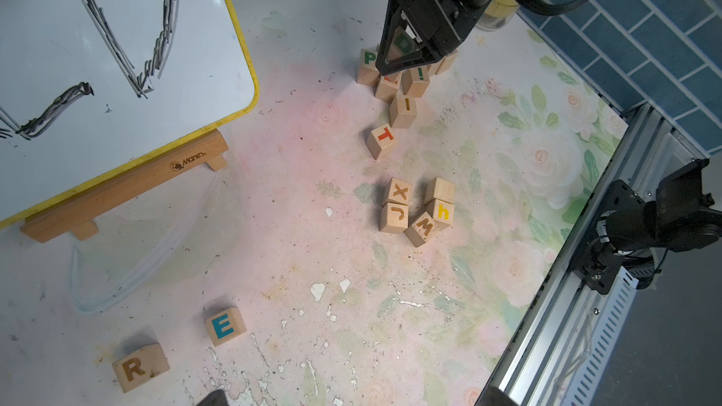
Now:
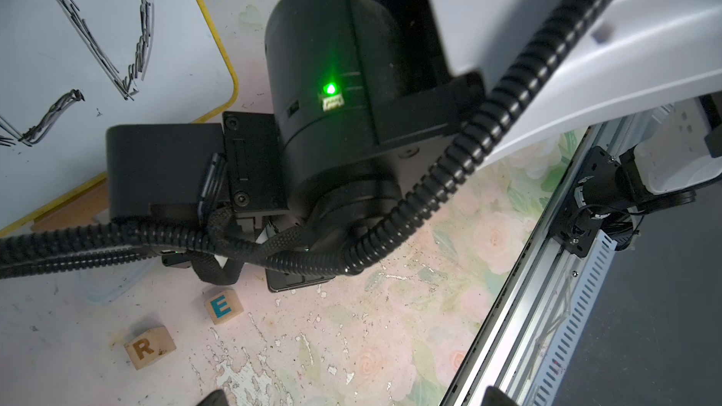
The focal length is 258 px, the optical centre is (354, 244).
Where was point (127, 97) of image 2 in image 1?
[140, 94]
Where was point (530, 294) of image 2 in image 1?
[549, 330]
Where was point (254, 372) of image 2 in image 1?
[253, 400]
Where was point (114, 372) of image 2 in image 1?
[98, 392]
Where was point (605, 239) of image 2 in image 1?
[626, 276]
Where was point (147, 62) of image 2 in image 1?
[166, 59]
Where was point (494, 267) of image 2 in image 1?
[513, 299]
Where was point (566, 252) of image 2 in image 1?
[587, 288]
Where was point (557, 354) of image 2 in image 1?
[576, 397]
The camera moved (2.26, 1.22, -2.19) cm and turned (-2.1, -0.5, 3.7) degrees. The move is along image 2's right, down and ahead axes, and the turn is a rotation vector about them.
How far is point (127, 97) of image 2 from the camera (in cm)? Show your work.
Same point in image 1: (140, 94)
Lens distortion: small, but non-square pixels can throw off triangulation
Depth by eye ~ 25.1 cm
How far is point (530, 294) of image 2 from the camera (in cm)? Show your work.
Same point in image 1: (549, 330)
Lens distortion: small
With the camera's turn undone = (549, 330) rotated by (2.1, 0.5, -3.7) degrees = (555, 307)
Disparity in x = 555 - 530 = 25 px
Pixels from centre = 555 - 354 = 201 px
Depth = (focal length * move right - pixels from centre * move ahead) / disparity = (258 * 2.26 - 201 * (-2.19)) / 25 = (583.08 - (-440.19)) / 25 = 1023.27 / 25 = 40.9 cm
